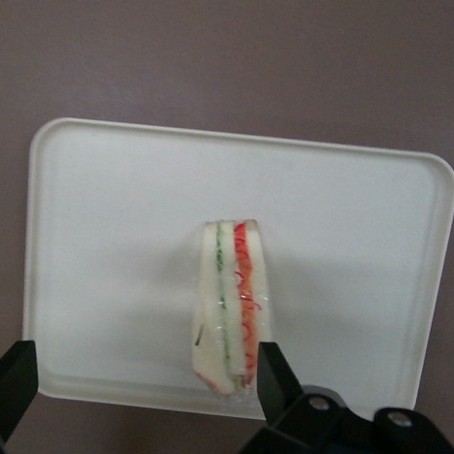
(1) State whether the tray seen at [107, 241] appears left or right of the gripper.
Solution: For the tray seen at [107, 241], it's left.
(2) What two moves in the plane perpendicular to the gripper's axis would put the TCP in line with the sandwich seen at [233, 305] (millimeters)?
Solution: Move the gripper 58 millimeters right and 37 millimeters down.
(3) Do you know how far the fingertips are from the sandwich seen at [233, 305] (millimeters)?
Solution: I estimate 158 millimeters.
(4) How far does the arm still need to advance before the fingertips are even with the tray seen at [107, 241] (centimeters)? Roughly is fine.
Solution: Roughly 19 centimeters.
